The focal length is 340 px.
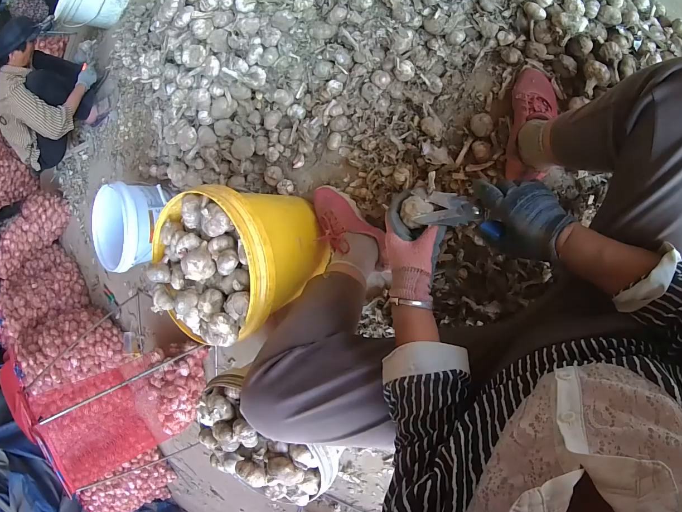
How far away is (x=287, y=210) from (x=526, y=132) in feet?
1.606

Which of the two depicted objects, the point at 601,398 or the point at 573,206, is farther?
the point at 573,206

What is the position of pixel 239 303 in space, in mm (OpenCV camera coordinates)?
(-170, 76, 550)

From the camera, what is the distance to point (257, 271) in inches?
21.48

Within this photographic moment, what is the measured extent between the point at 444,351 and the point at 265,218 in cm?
37.4

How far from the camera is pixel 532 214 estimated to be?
374 millimetres

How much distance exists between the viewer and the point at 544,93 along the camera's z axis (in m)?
0.528

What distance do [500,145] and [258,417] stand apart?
2.146ft

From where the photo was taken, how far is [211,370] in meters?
1.080

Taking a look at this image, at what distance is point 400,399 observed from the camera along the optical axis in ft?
1.333

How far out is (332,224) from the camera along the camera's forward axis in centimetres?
72.9

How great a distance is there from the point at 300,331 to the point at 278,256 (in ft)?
0.478

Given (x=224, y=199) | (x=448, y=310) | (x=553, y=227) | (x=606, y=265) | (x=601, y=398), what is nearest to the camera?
(x=601, y=398)

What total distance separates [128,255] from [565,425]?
1.009 meters

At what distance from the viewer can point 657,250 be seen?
0.276 meters

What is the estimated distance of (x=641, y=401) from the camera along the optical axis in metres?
0.167

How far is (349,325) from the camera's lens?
588mm

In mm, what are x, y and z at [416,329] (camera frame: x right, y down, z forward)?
(97, 96, 430)

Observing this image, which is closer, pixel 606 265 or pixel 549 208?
pixel 606 265

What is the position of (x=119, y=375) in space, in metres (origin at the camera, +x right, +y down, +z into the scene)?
(-1.061, 0.532, 1.285)

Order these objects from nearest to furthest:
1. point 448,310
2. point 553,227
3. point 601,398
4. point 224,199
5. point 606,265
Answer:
1. point 601,398
2. point 606,265
3. point 553,227
4. point 224,199
5. point 448,310

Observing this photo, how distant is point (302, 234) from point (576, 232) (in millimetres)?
513

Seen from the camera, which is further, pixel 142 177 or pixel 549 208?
pixel 142 177
